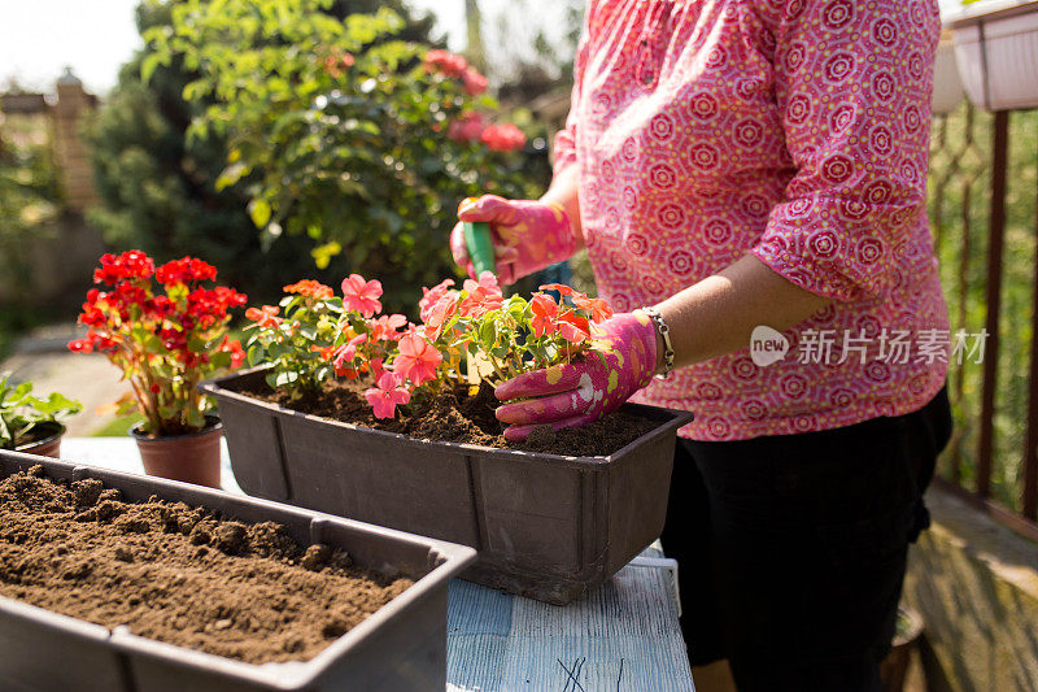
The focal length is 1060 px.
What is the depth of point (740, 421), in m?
1.213
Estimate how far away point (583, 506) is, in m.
0.912
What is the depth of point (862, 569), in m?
1.223
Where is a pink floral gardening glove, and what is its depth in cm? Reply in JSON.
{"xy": [583, 379], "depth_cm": 96.8}
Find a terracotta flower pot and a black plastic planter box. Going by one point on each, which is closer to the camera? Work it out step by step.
Terracotta flower pot: pixel (183, 455), depth ≈ 122.3 cm
Black plastic planter box: pixel (462, 490), depth ≈ 96.5 cm
Compare the depths: 96.5 < 122.3
Closer: black plastic planter box
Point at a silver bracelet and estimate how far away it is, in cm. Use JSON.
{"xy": [666, 339], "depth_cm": 104.0}
